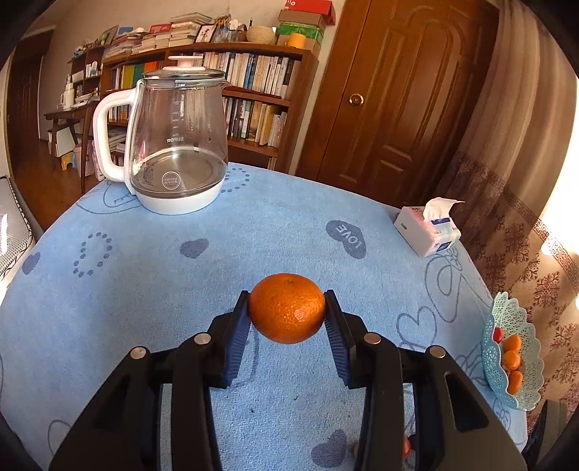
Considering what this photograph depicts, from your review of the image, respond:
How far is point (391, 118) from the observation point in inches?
37.61

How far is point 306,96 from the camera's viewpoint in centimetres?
96.8

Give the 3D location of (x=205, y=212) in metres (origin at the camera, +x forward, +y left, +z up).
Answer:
(0.289, 0.111, 0.036)

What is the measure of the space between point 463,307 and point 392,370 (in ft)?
1.07

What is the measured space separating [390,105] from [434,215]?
0.91 metres

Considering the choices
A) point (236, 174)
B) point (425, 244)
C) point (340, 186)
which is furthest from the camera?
point (340, 186)

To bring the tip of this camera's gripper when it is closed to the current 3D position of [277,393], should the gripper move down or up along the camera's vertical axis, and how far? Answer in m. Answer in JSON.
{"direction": "down", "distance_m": 0.090}

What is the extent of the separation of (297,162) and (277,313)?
1.25 metres

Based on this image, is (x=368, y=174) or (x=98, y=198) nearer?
(x=98, y=198)

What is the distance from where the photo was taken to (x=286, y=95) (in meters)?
0.89

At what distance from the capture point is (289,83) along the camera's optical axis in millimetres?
855

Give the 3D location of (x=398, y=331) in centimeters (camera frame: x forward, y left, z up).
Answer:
(21.5, -12.7, -10.5)

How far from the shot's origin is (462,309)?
0.847ft

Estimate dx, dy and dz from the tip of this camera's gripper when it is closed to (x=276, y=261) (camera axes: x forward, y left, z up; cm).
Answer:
(12.2, 1.2, 1.0)

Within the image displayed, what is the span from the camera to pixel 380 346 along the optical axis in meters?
0.07

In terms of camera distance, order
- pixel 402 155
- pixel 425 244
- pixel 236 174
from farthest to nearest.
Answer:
pixel 402 155 > pixel 236 174 > pixel 425 244

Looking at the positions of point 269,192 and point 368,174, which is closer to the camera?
point 269,192

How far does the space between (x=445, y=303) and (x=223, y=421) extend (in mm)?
319

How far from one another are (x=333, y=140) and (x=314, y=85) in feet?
1.07

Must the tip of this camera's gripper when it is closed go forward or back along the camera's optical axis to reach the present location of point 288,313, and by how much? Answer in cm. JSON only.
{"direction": "back", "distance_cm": 3.3}

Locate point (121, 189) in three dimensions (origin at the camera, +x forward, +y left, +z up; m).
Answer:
(0.272, 0.260, 0.077)

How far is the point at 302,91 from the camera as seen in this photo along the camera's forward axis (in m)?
0.89

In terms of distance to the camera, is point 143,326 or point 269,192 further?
point 269,192

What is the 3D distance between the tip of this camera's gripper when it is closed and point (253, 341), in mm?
78

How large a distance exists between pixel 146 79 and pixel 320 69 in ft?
3.53

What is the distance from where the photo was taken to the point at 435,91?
0.78m

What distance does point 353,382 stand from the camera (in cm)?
6.5
